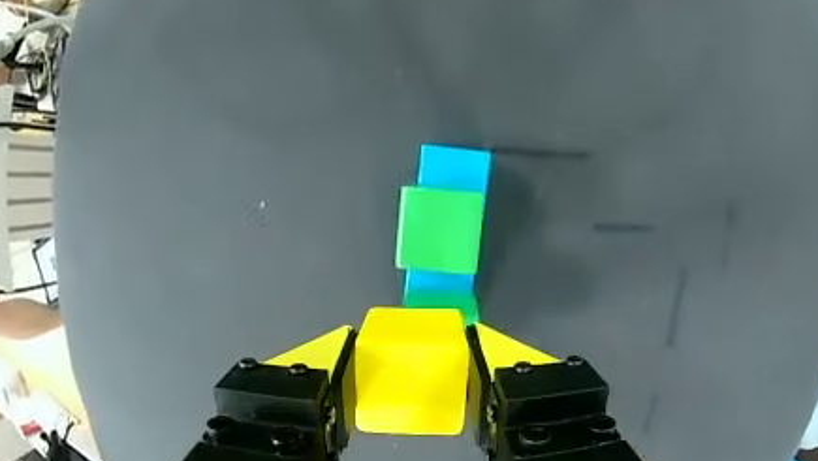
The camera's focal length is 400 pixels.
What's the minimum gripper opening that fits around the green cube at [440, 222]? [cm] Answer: about 2.9 centimetres
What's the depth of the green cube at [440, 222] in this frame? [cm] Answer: about 14.2 centimetres
